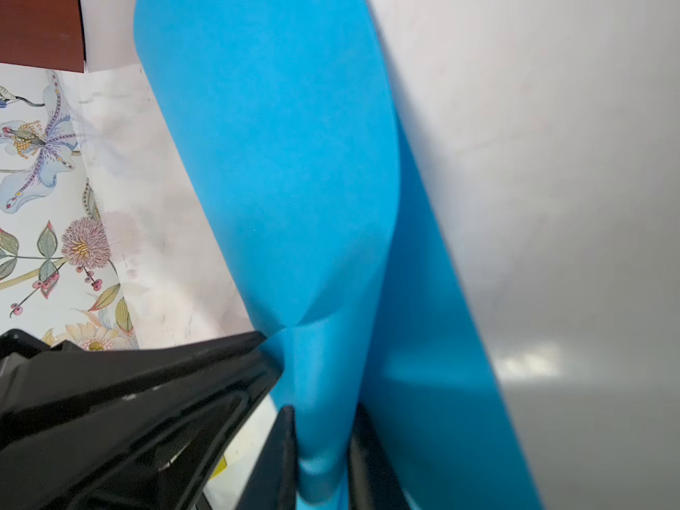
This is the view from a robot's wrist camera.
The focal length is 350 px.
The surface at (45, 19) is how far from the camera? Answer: 0.235 meters from the camera.
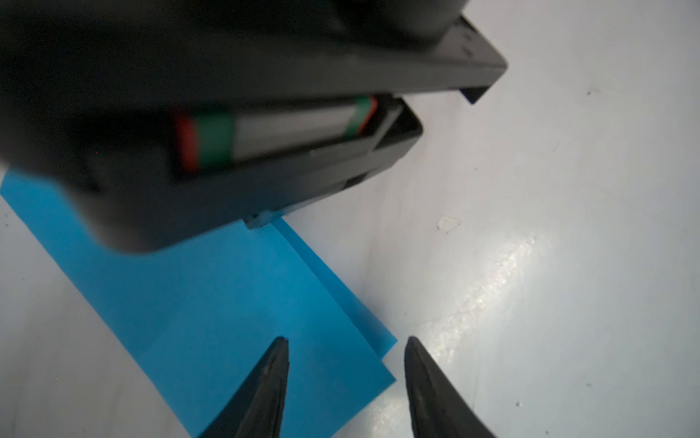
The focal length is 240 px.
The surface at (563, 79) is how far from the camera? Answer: 0.119 meters from the camera.
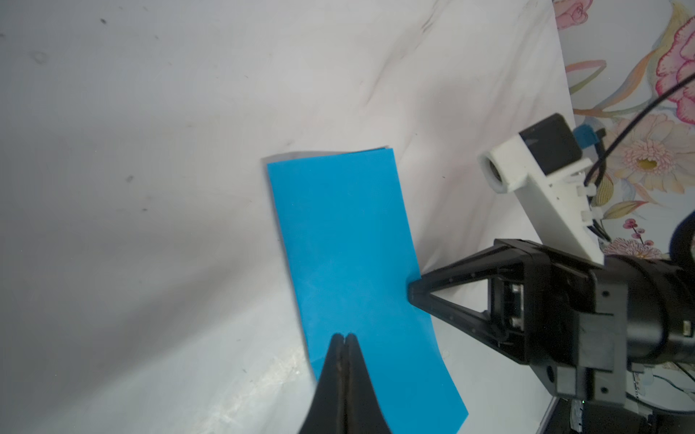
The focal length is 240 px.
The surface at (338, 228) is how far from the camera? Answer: 0.164 meters from the camera.
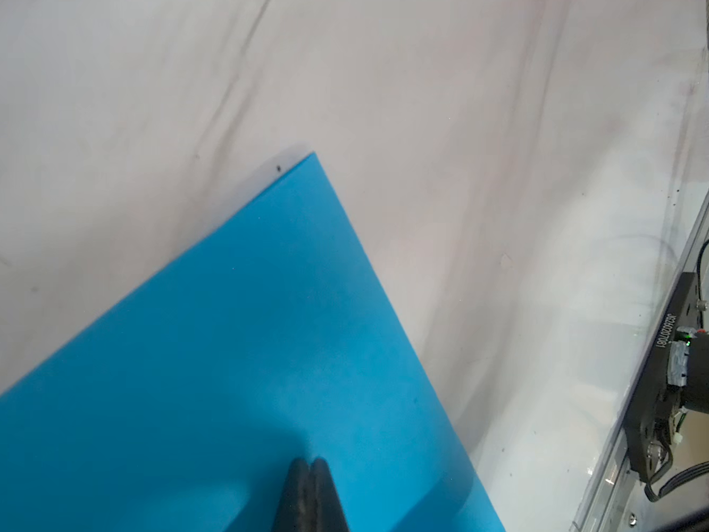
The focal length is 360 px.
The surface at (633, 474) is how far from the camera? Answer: 0.315 meters from the camera.
